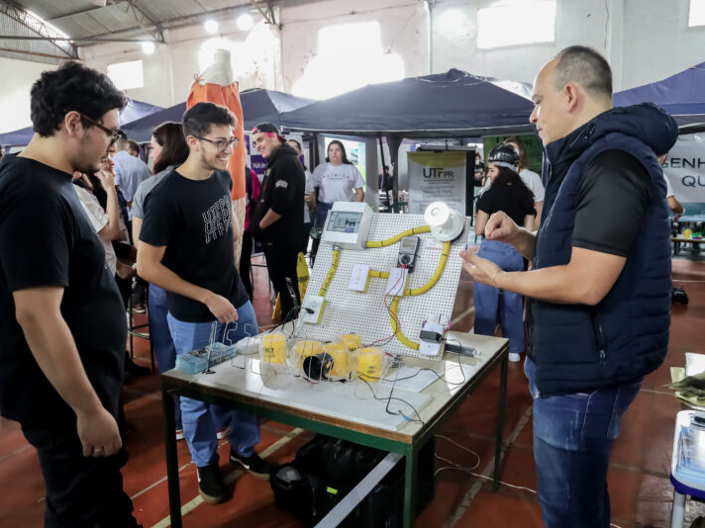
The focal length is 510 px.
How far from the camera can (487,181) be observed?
3895 millimetres

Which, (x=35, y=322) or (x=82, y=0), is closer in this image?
(x=35, y=322)

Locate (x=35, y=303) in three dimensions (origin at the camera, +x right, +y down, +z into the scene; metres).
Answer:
(-0.69, 0.08, 1.12)

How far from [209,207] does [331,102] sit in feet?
11.4

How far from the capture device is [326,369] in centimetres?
165

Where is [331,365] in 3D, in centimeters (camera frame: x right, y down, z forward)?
(-7, 32, 165)

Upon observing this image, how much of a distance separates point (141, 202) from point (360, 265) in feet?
3.59

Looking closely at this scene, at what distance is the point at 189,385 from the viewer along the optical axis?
1648 millimetres

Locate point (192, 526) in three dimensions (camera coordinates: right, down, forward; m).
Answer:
(-0.64, 1.05, 2.08)

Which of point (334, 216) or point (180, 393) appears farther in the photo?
point (334, 216)

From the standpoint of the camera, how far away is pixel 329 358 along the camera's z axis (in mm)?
1654

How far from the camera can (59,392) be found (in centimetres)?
119

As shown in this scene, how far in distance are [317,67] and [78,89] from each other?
38.4ft

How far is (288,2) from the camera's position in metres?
12.2

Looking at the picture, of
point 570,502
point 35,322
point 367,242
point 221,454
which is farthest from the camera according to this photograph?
point 221,454

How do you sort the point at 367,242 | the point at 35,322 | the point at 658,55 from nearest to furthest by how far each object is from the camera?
the point at 35,322 → the point at 367,242 → the point at 658,55

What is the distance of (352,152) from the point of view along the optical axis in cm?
767

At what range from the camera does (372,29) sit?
445 inches

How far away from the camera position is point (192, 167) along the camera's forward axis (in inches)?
80.3

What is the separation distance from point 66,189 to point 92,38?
56.6 feet

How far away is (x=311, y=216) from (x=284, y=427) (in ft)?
12.8

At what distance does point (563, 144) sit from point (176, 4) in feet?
47.8

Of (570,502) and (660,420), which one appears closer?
(570,502)
